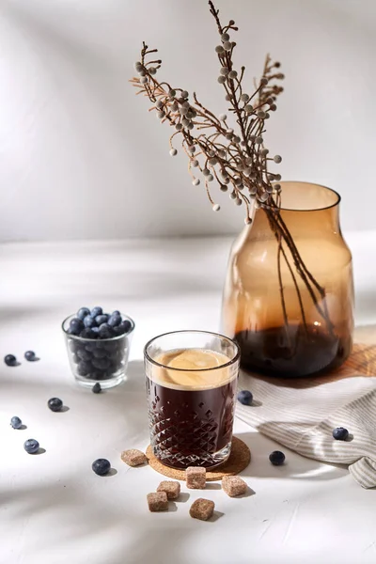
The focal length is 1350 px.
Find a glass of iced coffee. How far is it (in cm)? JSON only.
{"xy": [191, 397], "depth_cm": 111.9}
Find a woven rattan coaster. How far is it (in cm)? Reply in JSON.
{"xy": [211, 475], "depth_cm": 113.1}
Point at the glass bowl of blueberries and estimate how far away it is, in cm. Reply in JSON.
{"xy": [98, 346], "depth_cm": 125.0}
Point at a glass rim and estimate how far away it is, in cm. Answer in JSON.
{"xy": [193, 369], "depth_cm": 110.8}
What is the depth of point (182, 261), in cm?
164.1
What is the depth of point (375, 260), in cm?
164.1
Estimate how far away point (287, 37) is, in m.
1.660
